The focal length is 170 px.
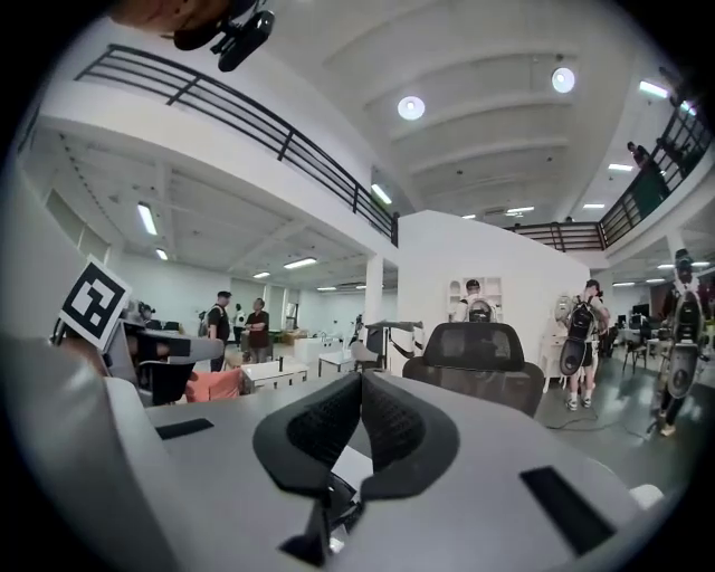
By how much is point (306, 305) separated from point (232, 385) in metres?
6.446

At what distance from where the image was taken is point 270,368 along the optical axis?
176.3 centimetres

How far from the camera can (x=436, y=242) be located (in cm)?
350.0

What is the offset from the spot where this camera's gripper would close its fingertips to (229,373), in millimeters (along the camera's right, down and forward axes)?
(-1309, 783, 1199)

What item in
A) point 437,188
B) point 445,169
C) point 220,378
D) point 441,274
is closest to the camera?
point 220,378

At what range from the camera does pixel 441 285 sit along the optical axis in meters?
3.265

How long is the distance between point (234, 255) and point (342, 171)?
3.642 m

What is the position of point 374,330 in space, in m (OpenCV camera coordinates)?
(0.175, 0.623, 2.506)

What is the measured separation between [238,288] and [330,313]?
3994mm

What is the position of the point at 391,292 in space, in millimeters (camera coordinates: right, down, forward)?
(1108, 128, 6547)

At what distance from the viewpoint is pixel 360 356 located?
83.14 inches

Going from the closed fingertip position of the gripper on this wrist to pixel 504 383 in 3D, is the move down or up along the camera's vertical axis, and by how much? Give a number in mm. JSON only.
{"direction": "down", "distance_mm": 284}

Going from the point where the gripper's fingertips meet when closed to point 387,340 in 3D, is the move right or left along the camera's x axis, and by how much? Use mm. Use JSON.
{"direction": "right", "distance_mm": 351}

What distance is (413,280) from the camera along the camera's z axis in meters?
3.685

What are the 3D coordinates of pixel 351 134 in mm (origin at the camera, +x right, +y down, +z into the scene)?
(-273, -3540, 3075)

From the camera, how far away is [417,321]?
11.321 ft

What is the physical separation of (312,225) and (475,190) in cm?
639.2

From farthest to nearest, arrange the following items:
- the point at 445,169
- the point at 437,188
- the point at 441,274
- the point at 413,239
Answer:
the point at 437,188, the point at 445,169, the point at 413,239, the point at 441,274

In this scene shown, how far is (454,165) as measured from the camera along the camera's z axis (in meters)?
4.452

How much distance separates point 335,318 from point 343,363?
525.1cm

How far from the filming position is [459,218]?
3.255 meters

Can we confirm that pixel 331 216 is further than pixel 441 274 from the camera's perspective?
No

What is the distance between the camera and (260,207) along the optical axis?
86.41 inches

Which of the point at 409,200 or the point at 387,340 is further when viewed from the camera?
the point at 409,200

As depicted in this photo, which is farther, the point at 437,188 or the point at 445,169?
the point at 437,188

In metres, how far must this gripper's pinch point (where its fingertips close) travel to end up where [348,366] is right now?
2.712

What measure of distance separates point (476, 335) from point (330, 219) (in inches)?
89.84
